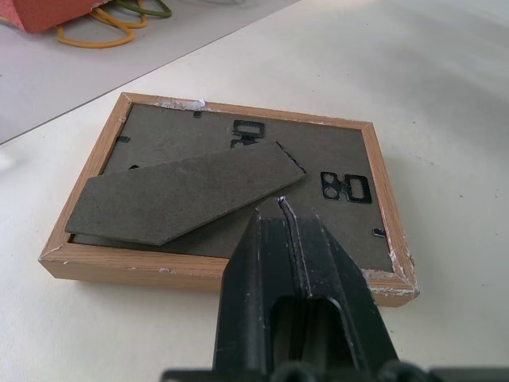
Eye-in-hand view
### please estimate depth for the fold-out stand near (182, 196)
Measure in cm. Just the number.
14.5

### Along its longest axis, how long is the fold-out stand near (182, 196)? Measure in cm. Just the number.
11.5

